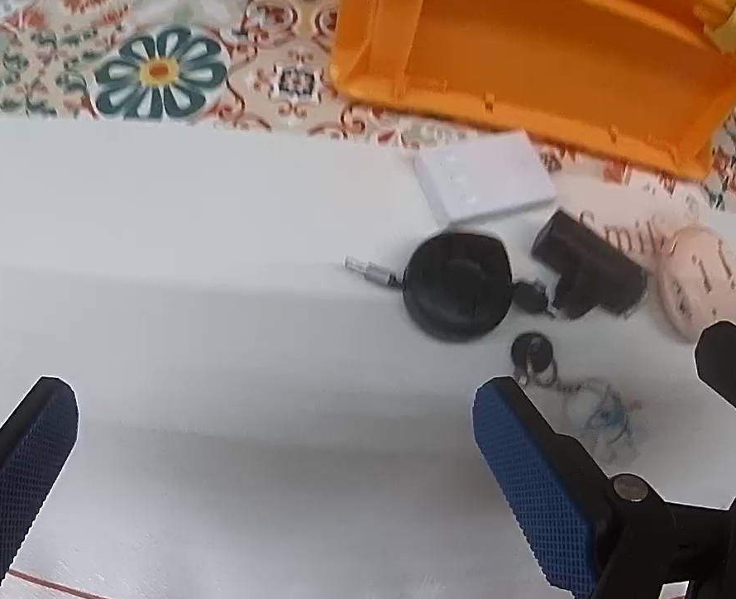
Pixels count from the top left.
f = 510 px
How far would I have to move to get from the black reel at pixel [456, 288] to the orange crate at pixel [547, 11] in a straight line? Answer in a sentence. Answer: It's about 15.4 cm.
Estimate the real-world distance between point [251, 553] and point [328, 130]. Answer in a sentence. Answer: It's about 23.3 cm.
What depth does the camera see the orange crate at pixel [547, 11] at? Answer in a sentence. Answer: It's about 22.7 cm away.
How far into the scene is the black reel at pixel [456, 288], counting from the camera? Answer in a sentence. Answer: It's about 23.8 cm away.
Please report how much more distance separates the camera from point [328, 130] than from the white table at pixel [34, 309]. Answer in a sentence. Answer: Point [328, 130] is 7.1 cm farther back.
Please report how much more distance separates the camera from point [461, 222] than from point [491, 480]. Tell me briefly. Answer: Roughly 3.9 cm farther from the camera.
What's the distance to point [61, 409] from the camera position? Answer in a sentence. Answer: It's about 9.5 cm away.
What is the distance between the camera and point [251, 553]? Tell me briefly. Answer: 20.0 cm or so.
